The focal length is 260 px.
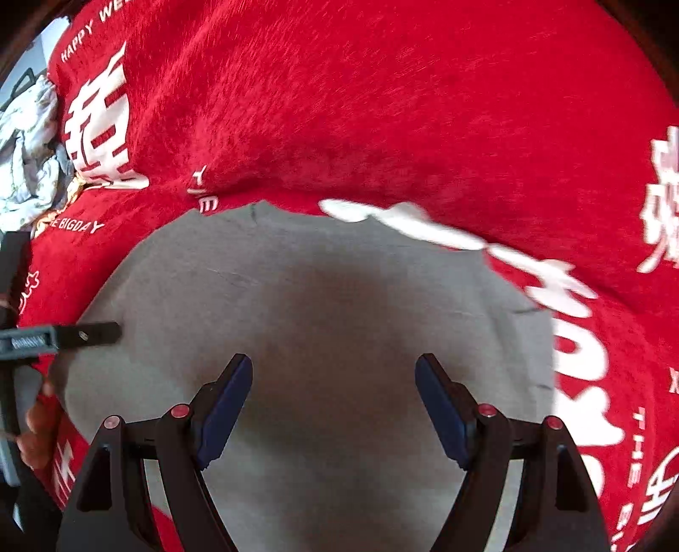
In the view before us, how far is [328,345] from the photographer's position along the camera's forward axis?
0.173 meters

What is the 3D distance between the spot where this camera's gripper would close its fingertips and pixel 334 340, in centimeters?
4.6

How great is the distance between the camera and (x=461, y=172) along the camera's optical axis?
167 millimetres

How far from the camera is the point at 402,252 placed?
225mm

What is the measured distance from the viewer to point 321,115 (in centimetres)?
17.7

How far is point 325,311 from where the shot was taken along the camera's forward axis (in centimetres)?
19.0

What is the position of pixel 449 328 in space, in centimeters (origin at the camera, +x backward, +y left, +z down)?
(-17.6, -8.4, 2.8)

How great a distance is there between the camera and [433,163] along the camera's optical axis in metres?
0.172

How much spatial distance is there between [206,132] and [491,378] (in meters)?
0.355

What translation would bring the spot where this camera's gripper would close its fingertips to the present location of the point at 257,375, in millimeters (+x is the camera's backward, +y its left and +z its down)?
(-31, 51, 20)

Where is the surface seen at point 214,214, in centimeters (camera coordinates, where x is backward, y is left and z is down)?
(-27.1, 13.8, -8.5)

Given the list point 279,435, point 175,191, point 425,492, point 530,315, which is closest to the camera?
point 425,492

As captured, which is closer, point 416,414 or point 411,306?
point 416,414

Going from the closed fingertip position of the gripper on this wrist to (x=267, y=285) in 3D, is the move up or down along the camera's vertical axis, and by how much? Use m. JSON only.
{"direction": "up", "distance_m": 0.039}

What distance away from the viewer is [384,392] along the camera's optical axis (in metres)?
0.151

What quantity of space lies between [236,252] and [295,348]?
0.115 metres

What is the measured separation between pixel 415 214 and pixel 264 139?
160mm

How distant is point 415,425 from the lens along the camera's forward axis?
13.6cm

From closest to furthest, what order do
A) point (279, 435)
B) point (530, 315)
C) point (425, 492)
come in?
point (425, 492), point (279, 435), point (530, 315)

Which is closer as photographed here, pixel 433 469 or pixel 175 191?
pixel 433 469

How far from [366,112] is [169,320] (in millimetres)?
228

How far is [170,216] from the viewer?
31.2 centimetres

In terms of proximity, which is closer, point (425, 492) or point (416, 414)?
point (425, 492)

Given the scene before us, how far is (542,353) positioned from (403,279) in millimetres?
135

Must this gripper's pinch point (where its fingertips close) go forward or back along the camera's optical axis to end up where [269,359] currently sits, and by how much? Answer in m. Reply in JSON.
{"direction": "forward", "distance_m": 0.037}

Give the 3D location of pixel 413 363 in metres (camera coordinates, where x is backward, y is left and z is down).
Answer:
(-0.162, -0.053, 0.049)

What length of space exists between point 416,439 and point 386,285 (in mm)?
116
